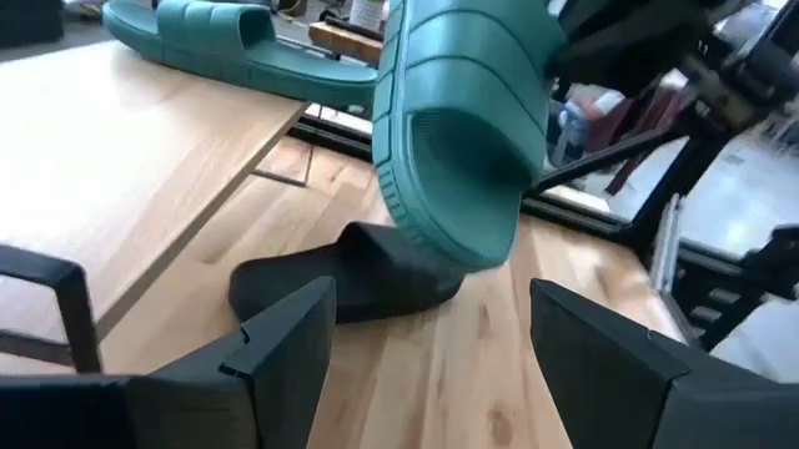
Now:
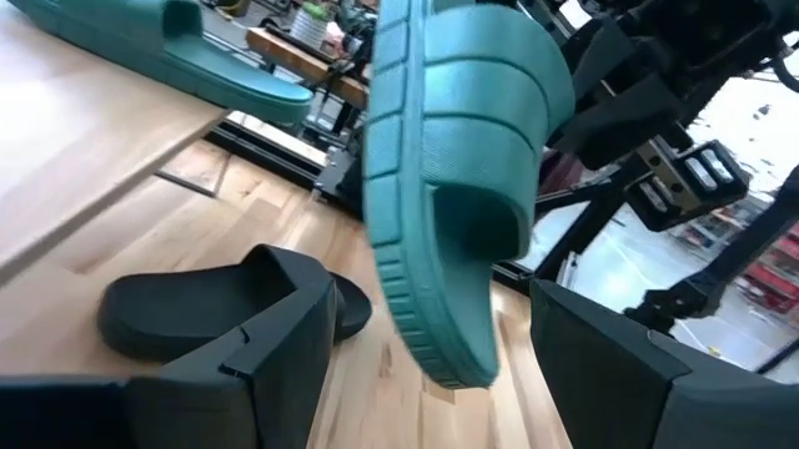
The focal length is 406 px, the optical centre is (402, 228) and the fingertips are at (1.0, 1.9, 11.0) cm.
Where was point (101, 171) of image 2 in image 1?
[212, 176]
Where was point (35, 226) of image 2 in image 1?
[172, 229]
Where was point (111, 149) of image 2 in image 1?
[216, 155]
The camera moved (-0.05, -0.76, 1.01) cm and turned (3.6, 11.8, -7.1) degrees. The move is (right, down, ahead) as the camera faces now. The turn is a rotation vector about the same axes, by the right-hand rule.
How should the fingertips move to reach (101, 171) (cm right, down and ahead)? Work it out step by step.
Match in image 1: (212, 176)
Lens distortion: small
Corrected for the turn = (212, 176) rotated by (-3.6, -11.8, 7.1) degrees = (108, 165)
Parallax in x = 108 - 101 = 7 px, too small to triangulate
Estimated depth: about 22.5 cm
Right of the camera: about -16.9 cm
Down from the camera: about -3.2 cm
From the fingertips = (right, down, depth) - fingertips = (-16.9, -3.2, 22.5) - (1.0, 1.9, 11.0) = (-17.9, -5.1, 11.5) cm
Between the fingers? no
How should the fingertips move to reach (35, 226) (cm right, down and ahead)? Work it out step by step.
Match in image 1: (172, 229)
Lens distortion: small, but there's too little parallax to triangulate reliably
Estimated depth: about 17.6 cm
Right of the camera: about -16.1 cm
Down from the camera: about -0.1 cm
From the fingertips = (right, down, depth) - fingertips = (-16.1, -0.1, 17.6) - (1.0, 1.9, 11.0) = (-17.1, -2.0, 6.6) cm
Between the fingers? no
